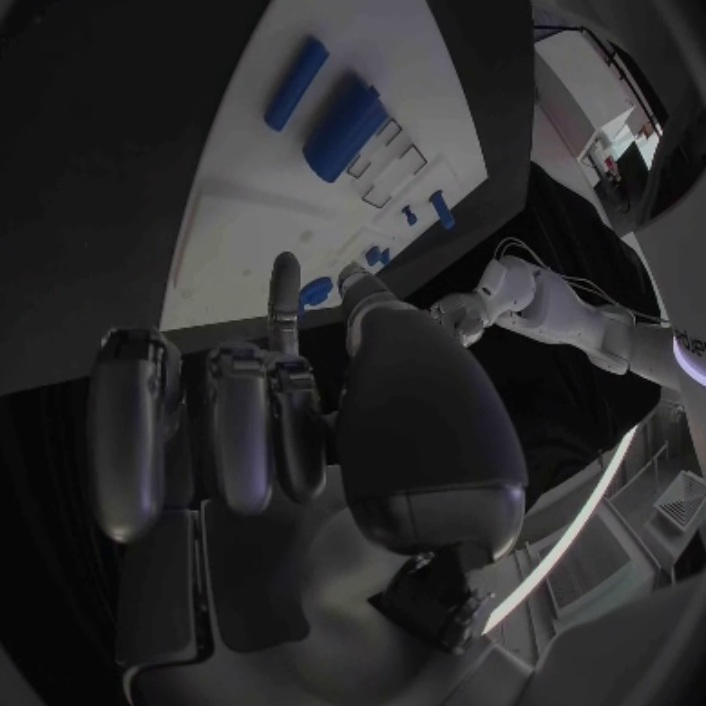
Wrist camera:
**Question:** In this picture, how far from the camera is the spot at pixel (332, 93)?
[A] 12.2 cm [B] 8.6 cm [C] 17.4 cm [D] 6.1 cm
**Answer:** [A]

**Question:** Say which is more distant from the camera: the spot at pixel (254, 277) or the spot at pixel (145, 245).
[A] the spot at pixel (254, 277) [B] the spot at pixel (145, 245)
**Answer:** [A]

**Question:** what's the real distance the spot at pixel (238, 214) to the spot at pixel (332, 93)
[A] 1.1 cm [B] 2.4 cm [C] 5.1 cm [D] 10.6 cm
**Answer:** [D]

**Question:** How far from the camera would you say the spot at pixel (469, 167) is?
[A] 41.2 cm [B] 27.8 cm [C] 18.7 cm [D] 61.1 cm
**Answer:** [B]

